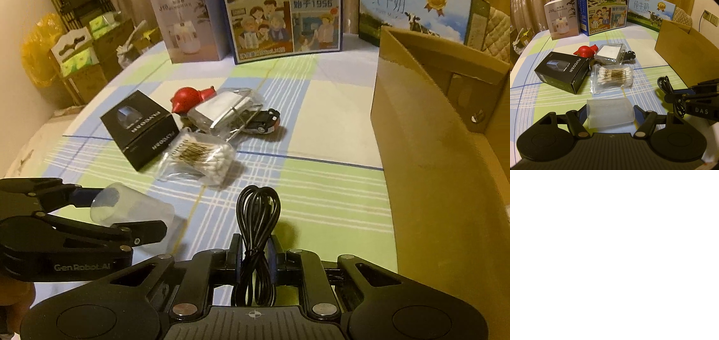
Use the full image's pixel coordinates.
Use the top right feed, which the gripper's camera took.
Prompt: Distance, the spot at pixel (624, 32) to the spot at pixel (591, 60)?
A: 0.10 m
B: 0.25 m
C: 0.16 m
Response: B

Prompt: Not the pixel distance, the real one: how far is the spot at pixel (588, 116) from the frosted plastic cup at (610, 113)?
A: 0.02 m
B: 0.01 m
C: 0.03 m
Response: C

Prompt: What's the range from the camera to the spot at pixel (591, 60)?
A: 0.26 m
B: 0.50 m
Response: A

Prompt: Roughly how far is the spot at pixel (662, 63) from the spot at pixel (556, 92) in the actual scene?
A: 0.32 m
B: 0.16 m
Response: A

